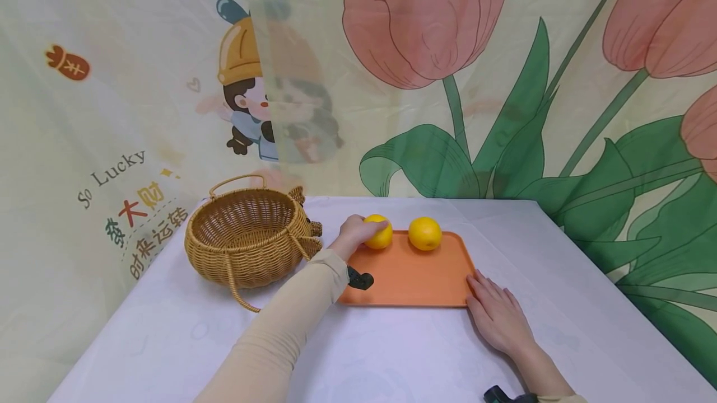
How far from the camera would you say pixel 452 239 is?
656 mm

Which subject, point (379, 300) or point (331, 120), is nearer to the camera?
point (379, 300)

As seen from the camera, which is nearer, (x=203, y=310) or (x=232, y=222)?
(x=203, y=310)

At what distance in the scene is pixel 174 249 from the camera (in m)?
0.594

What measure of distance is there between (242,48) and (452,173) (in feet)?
1.946

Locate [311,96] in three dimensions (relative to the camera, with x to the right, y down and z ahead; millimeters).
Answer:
(-103, -250, 561)

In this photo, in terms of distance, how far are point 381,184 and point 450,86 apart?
0.314 m

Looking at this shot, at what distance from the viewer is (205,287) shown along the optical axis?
53.3 centimetres

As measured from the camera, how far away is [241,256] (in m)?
0.444

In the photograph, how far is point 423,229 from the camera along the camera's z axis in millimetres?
600

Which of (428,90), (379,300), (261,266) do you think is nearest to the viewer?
(261,266)

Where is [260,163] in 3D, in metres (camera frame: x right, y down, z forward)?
(-0.261, -0.111, 0.692)

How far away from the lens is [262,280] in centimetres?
48.5

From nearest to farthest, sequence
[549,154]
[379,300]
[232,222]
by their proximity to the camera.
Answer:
1. [379,300]
2. [232,222]
3. [549,154]

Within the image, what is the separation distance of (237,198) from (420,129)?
46.4 centimetres

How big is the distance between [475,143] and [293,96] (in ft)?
1.516

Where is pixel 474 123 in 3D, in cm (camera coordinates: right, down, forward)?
(27.9, -21.3, 64.4)

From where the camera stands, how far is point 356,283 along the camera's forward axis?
17.54 inches

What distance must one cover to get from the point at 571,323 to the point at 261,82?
0.798m

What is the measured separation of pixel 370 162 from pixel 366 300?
37.6 cm

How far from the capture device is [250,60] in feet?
1.696

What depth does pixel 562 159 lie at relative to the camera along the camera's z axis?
2.276ft

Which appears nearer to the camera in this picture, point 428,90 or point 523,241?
point 428,90
